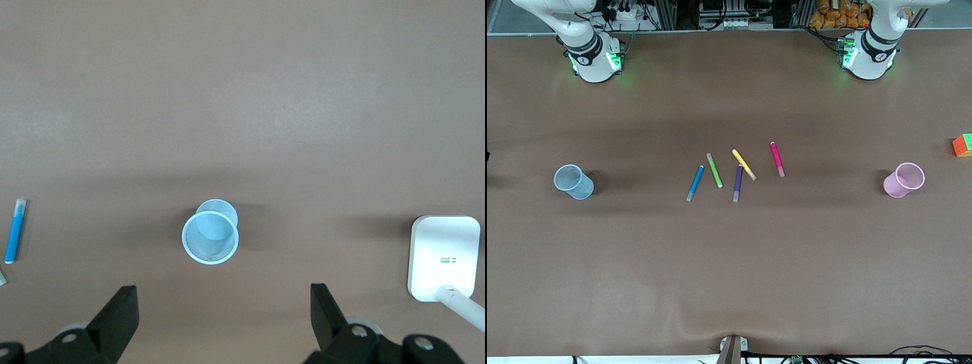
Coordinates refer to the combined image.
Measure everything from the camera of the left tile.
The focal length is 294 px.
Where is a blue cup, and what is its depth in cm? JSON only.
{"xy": [209, 234], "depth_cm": 56.0}
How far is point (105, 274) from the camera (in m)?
0.582
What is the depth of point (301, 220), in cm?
55.8
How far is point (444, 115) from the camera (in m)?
0.523
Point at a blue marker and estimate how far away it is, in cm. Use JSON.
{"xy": [16, 231], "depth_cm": 56.2}
